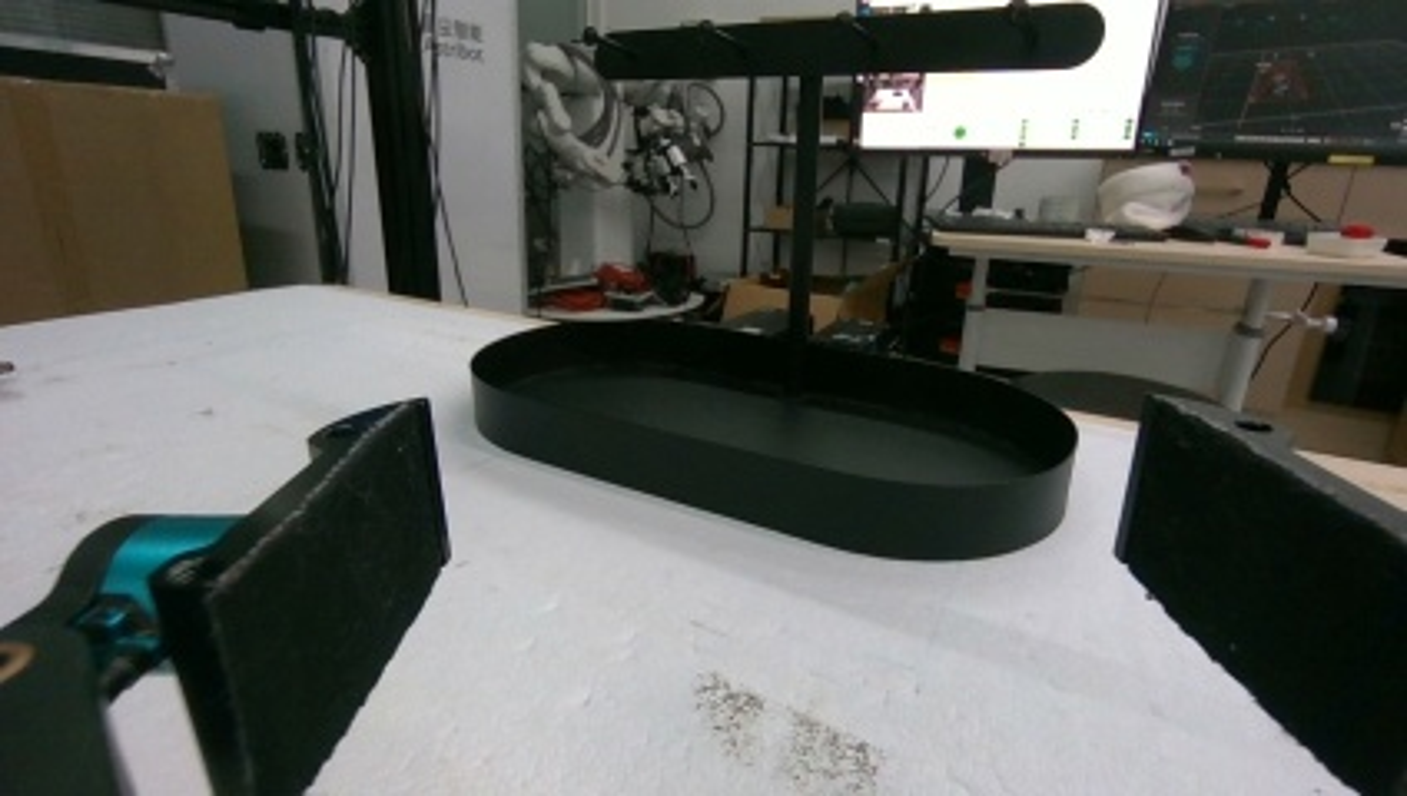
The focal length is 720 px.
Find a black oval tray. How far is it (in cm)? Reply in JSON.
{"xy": [890, 456], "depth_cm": 34.1}
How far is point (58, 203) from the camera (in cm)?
147.7
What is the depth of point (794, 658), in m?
0.203
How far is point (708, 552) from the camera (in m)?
0.255
